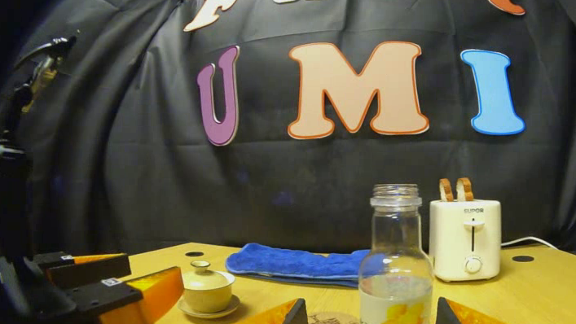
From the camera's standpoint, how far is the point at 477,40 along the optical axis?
0.476m

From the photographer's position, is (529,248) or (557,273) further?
(529,248)

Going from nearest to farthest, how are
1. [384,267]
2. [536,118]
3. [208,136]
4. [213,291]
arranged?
[384,267] → [213,291] → [536,118] → [208,136]

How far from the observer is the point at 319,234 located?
637 mm

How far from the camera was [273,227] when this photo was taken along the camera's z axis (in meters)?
0.686

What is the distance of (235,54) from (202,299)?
30.55 inches

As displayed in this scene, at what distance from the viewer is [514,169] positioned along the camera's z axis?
0.445 meters

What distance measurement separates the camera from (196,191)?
776 millimetres

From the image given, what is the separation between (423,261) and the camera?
0.483 ft

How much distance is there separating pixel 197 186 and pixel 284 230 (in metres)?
0.343

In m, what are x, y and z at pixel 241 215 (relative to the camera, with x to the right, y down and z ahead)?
(-0.148, 0.172, 0.723)

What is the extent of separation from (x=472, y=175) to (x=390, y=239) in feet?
1.677

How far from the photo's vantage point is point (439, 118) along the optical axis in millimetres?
530

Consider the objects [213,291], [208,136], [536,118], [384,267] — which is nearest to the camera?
[384,267]

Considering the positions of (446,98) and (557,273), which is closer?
(557,273)

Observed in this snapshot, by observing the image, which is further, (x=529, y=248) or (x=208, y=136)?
(x=208, y=136)

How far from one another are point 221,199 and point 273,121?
0.306 m

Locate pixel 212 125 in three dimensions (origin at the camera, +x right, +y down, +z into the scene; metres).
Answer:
(-0.258, -0.141, 0.765)

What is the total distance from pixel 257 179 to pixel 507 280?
2.207ft

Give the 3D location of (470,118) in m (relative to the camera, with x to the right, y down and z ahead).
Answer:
(0.447, -0.153, 0.499)

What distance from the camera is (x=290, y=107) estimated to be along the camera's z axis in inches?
26.00

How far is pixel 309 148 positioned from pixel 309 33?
1.345ft

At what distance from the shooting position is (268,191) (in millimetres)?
687
